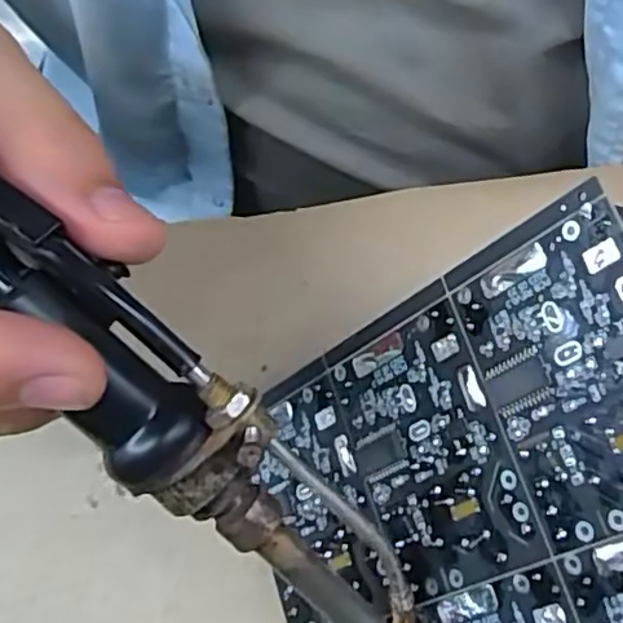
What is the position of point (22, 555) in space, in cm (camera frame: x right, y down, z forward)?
(-8.2, 7.2, 25.6)

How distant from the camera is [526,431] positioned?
0.163 meters

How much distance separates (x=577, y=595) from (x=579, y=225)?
0.257ft

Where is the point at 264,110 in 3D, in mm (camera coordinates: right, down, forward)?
(-15, -78, 293)

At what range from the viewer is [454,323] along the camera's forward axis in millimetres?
177

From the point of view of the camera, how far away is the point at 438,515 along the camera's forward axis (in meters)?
0.182

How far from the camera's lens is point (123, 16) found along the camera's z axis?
0.261 m

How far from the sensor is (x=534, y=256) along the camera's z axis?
159 mm

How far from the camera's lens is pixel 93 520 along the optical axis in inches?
10.04

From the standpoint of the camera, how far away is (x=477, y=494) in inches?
6.82

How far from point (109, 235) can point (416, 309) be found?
0.239 feet

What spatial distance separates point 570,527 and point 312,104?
0.188 meters

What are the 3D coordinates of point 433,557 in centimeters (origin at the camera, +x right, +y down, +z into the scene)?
(3.1, 5.9, 18.3)

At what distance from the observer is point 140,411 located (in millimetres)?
160

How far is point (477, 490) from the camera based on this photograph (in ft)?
0.568

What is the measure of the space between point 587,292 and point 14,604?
196 millimetres

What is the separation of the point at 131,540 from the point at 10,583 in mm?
36
